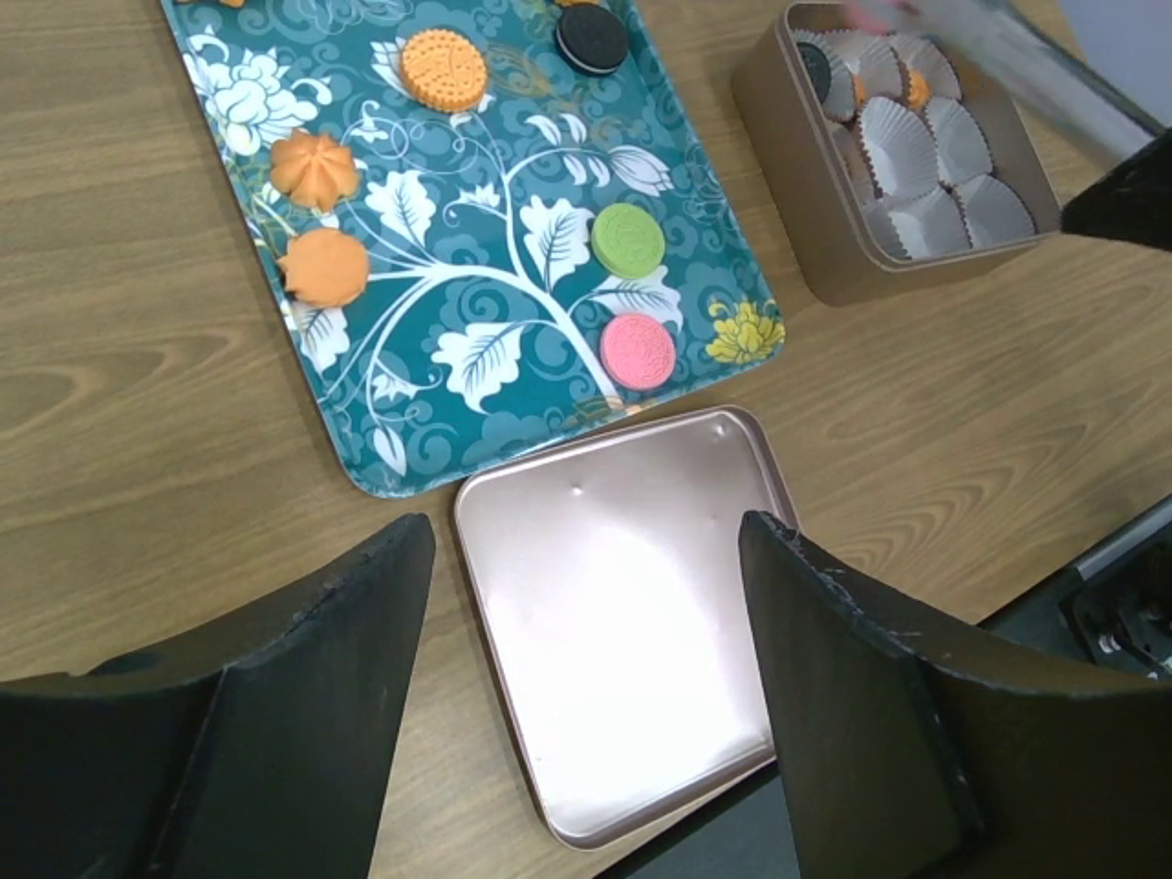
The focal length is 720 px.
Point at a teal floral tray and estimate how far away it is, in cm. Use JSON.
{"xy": [462, 367], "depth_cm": 36.4}
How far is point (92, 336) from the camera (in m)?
0.310
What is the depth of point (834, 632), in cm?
9.5
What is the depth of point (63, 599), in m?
0.284
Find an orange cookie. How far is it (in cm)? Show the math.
Location: (445, 72)
Edge pixels: (401, 71), (486, 71)
Apparent span = 486 - 401 = 85 px
Real span ≈ 4.6 cm
Depth = focal length × real span / apparent span = 720 × 4.6 / 85 = 39.0 cm
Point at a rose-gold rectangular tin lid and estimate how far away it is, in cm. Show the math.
Location: (599, 541)
Edge pixels: (600, 435), (703, 795)
Apparent span = √((703 - 600)² + (795 - 435)²) = 374 px
Real span ≈ 19.1 cm
Depth = focal length × real span / apparent span = 720 × 19.1 / 374 = 36.8 cm
